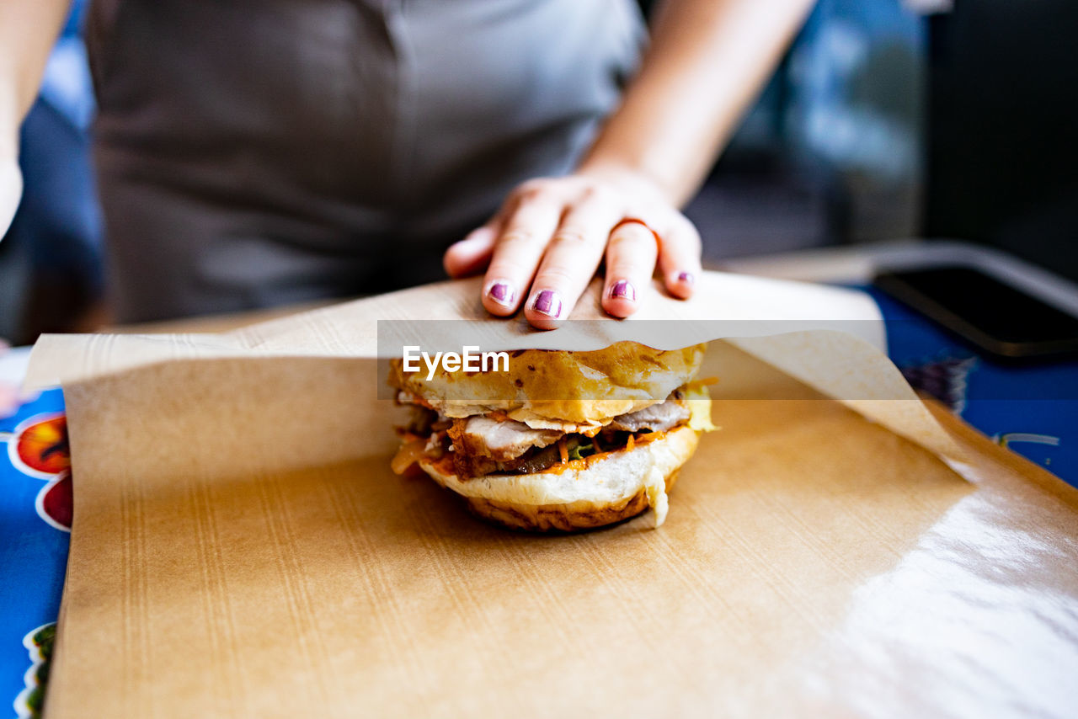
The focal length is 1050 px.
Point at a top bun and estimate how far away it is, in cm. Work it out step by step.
Position in the image: (557, 385)
Edge pixels: (389, 383), (697, 370)
Size in the image = √((697 − 389)² + (383 − 370)²) = 308 px
True size ≈ 11.2 cm
Distance = focal length × true size ÷ size in the image = 1050 × 11.2 ÷ 308 = 38.2 cm
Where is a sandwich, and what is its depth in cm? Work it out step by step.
Position in the image: (557, 433)
Edge pixels: (402, 442), (712, 426)
Size in the image = √((712 − 402)² + (442 − 426)²) = 310 px
True size ≈ 11.3 cm
Distance = focal length × true size ÷ size in the image = 1050 × 11.3 ÷ 310 = 38.3 cm
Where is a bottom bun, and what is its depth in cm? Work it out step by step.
Position in the image: (577, 488)
Edge pixels: (434, 480), (696, 450)
Size in the image = √((696 − 434)² + (480 − 450)²) = 264 px
True size ≈ 9.5 cm
Distance = focal length × true size ÷ size in the image = 1050 × 9.5 ÷ 264 = 37.8 cm
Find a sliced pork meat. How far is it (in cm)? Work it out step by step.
Position in the image: (499, 438)
Edge pixels: (450, 435), (557, 440)
Size in the image = √((557 − 450)² + (440 − 435)²) = 107 px
True size ≈ 3.9 cm
Distance = focal length × true size ÷ size in the image = 1050 × 3.9 ÷ 107 = 38.3 cm
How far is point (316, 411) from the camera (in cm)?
47.0
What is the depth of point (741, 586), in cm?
35.7
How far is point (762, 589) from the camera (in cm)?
35.5
